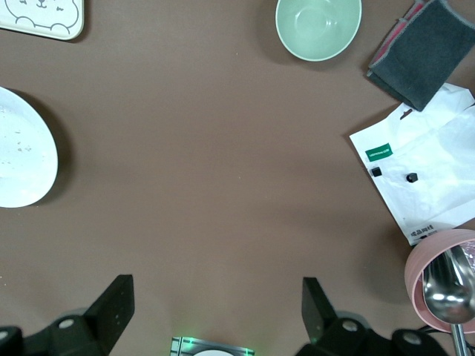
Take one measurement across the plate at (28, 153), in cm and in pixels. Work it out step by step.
True size ≈ 18.7 cm
Edge pixels: (28, 104), (28, 204)
Apparent size = 204 - 104 = 100 px
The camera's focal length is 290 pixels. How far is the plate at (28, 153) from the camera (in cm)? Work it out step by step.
Distance from the camera = focal length * true size / apparent size = 290 * 18.7 / 100 = 54.2 cm
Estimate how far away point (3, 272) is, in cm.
62.6
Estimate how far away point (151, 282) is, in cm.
62.2
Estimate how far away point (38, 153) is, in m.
0.530
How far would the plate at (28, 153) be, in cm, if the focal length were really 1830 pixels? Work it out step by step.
Distance from the camera = focal length * true size / apparent size = 1830 * 18.7 / 100 = 342.2 cm
